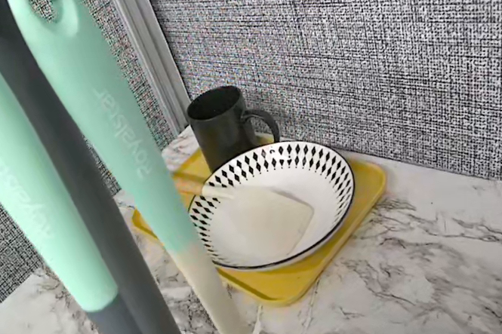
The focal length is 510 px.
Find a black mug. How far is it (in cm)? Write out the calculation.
Pixel: (219, 117)
Endpoints: (213, 88), (245, 151)
Apparent size = √((245 − 213)² + (151 − 88)²) = 71 px
Real size ≈ 10.2 cm
Depth = focal length × real size / apparent size = 510 × 10.2 / 71 = 73.3 cm
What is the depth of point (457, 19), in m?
0.509
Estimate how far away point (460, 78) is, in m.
0.542
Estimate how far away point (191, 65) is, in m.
0.879
